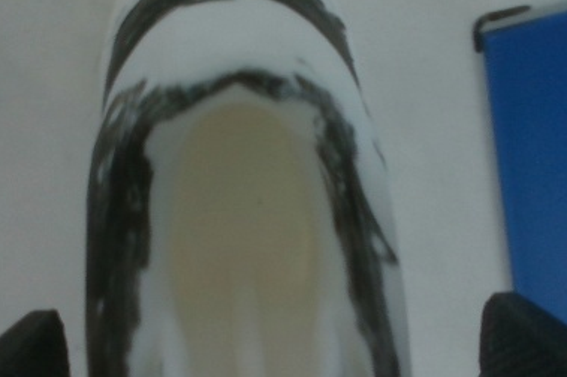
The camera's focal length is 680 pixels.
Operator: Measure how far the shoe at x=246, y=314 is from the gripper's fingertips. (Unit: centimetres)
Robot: 2.2
